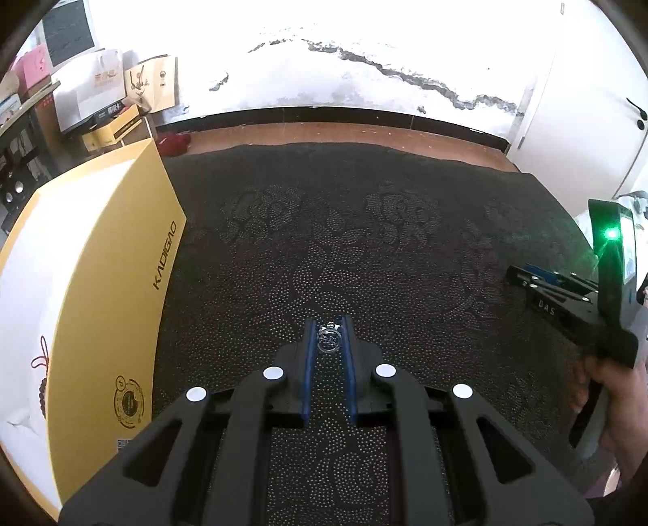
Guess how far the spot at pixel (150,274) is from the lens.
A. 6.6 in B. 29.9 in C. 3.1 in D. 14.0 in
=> A
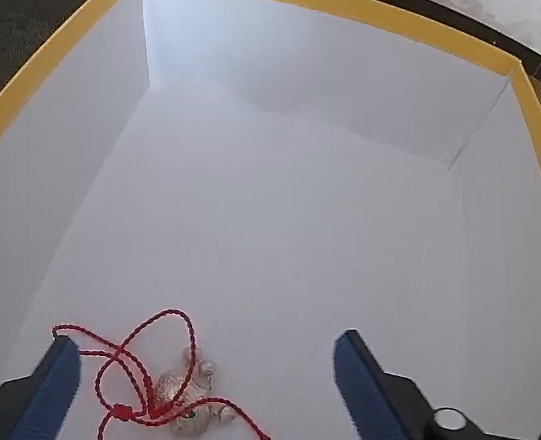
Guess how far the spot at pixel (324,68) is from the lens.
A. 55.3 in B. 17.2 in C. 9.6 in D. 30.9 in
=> C
